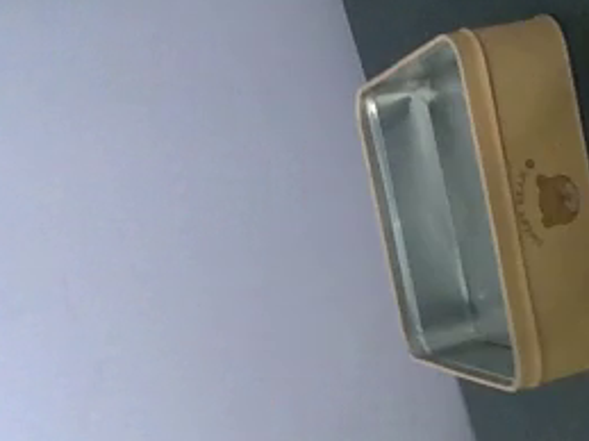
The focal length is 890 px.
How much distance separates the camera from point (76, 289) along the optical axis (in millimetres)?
746

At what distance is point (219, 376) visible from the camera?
29.04 inches

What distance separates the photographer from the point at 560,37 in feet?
1.438

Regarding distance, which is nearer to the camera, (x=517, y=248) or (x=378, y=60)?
(x=517, y=248)

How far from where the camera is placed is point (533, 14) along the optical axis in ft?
1.525

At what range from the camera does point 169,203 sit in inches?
30.63

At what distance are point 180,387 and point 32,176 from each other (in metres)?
0.219

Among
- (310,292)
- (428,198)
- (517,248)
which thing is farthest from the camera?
(310,292)

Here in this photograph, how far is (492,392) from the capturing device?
62.0cm

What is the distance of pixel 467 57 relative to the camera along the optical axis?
42.7 centimetres

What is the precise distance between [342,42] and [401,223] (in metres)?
0.289

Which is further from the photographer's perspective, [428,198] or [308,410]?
[308,410]

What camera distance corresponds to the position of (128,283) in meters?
0.753

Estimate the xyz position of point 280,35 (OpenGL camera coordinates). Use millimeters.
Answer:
(-12, 167, -838)

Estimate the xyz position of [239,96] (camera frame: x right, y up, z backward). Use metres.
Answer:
(-0.048, 0.109, -0.816)

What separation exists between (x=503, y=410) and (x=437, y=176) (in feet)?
0.554

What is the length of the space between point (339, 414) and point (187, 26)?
1.225 ft

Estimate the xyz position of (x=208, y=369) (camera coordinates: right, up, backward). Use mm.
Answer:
(-72, -125, -739)

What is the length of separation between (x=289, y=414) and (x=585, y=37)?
42.3 centimetres

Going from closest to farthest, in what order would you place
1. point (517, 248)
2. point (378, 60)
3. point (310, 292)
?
point (517, 248) < point (378, 60) < point (310, 292)

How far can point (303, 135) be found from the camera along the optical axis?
0.811 m

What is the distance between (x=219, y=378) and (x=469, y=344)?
0.239 metres

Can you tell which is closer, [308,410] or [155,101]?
[308,410]
